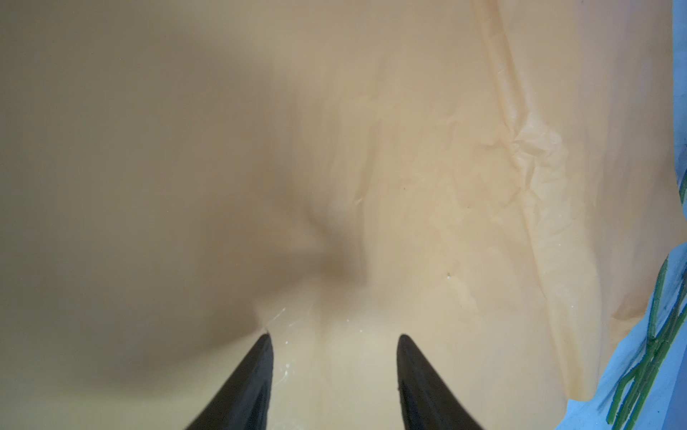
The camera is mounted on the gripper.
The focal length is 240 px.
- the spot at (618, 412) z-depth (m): 0.29
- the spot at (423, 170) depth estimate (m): 0.13
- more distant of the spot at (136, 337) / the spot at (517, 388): spot at (517, 388)
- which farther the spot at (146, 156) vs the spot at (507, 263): spot at (507, 263)
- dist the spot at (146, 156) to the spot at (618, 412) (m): 0.52
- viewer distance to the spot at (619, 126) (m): 0.20
